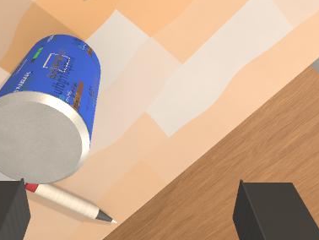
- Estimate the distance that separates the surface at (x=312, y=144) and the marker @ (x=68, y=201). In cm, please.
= 109
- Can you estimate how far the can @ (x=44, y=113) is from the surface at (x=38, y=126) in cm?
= 1
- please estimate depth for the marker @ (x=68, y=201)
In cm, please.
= 36
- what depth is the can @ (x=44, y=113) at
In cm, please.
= 19
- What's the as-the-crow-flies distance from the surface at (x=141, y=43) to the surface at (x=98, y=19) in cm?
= 4
